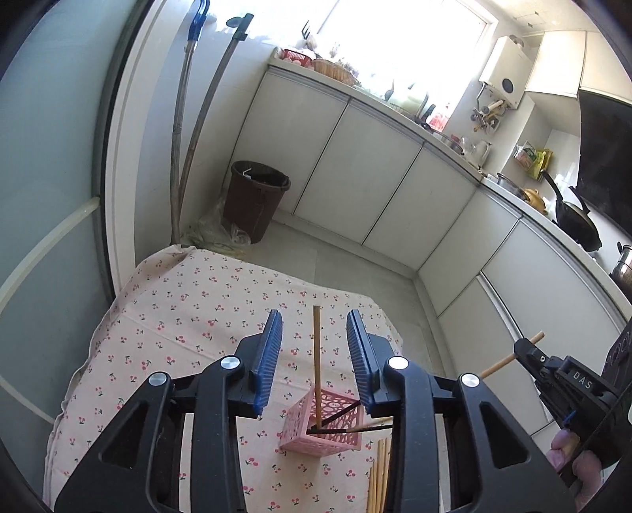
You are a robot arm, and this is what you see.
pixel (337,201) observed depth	1173 millimeters
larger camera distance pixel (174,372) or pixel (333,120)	pixel (333,120)
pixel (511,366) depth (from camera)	569 millimeters
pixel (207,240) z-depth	883 millimeters
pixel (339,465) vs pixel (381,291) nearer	pixel (339,465)
